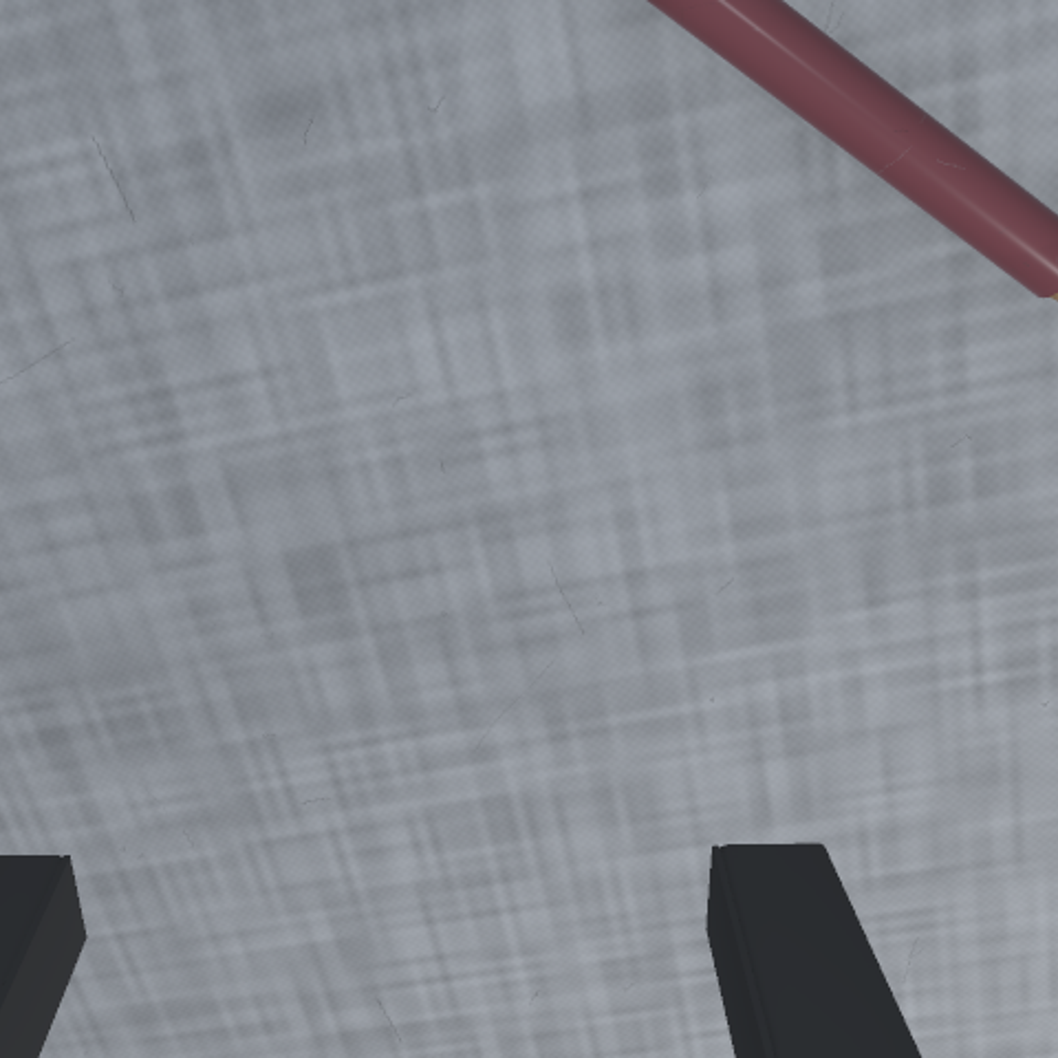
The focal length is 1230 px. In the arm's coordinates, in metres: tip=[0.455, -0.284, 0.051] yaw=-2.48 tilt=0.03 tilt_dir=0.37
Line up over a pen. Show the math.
Pen: at (913, 155)
Going straight down, the gripper lands at: (450, 479)
Gap right in the picture ≈ 0.068 m
Gap up in the picture ≈ 0.053 m
Picture right, in the arm's axes = (cos(yaw), sin(yaw)) = (cos(-2.48), sin(-2.48)) = (-0.789, -0.614)
Picture up, in the arm's axes = (-sin(yaw), cos(yaw)) = (0.614, -0.789)
Move = gap right · picture right + gap up · picture up = 0.068 · (-0.789, -0.614) + 0.053 · (0.614, -0.789) = (-0.021, -0.084) m
Goal = tip + move = (0.455, -0.284) + (-0.021, -0.084) = (0.434, -0.368) m
Distance to move = √((-0.021)² + (-0.084)²) = 0.087 m
Lined up before moving (within 0.02 m)? 0.087 ≥ 0.02, so no
